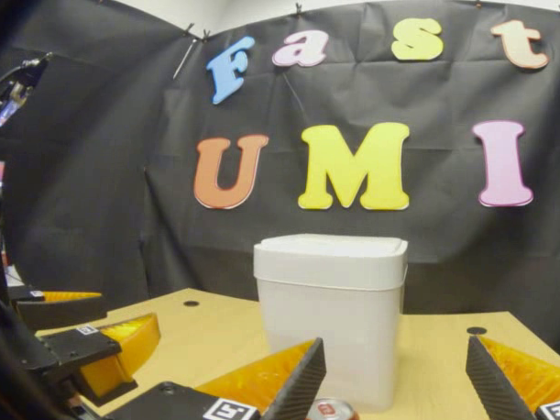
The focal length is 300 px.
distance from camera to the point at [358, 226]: 84.7 cm
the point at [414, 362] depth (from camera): 47.8 cm
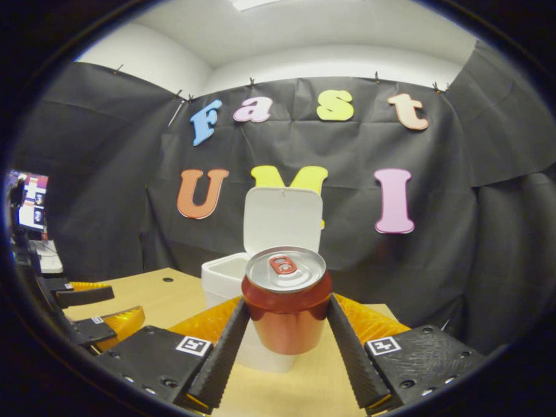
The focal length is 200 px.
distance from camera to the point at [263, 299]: 10.4 cm
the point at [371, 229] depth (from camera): 66.9 cm
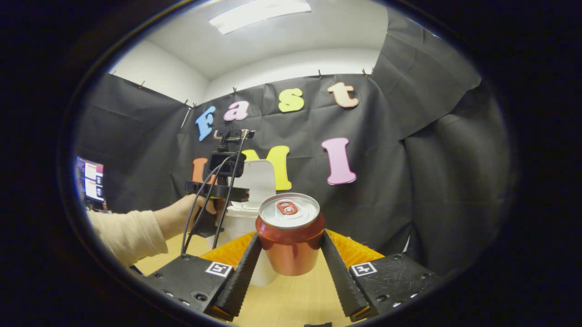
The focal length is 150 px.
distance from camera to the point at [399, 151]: 67.8 cm
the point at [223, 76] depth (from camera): 156.5 cm
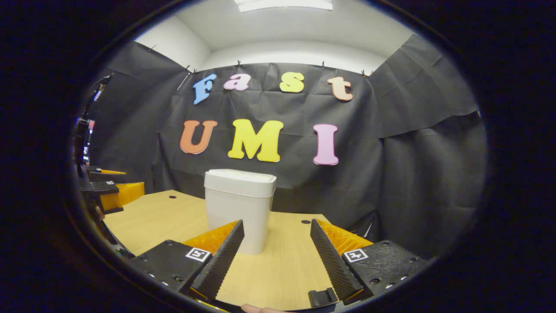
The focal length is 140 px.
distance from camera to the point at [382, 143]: 77.5 cm
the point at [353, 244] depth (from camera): 8.3 cm
